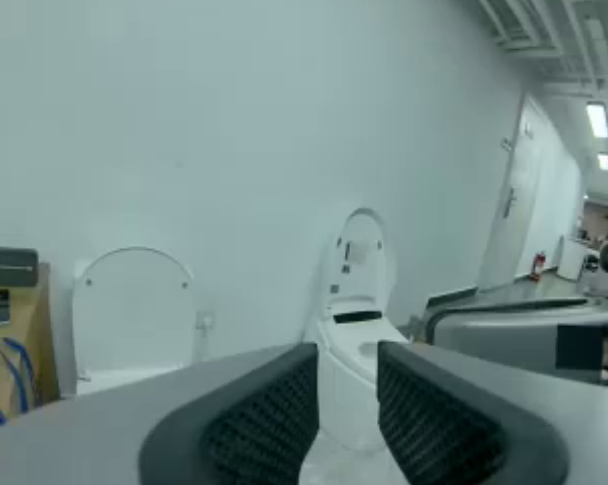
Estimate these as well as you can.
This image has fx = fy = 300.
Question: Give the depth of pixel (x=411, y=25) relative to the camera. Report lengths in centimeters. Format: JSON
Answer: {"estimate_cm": 135.3}

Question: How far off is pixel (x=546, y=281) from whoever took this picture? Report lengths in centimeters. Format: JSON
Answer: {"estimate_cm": 361.8}

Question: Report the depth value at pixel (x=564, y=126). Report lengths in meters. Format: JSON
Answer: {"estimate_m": 3.029}

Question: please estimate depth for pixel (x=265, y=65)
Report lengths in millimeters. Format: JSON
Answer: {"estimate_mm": 1068}

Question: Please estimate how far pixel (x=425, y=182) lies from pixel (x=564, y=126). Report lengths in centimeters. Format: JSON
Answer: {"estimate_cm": 323.9}

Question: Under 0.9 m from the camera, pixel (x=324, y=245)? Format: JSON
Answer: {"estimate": false}

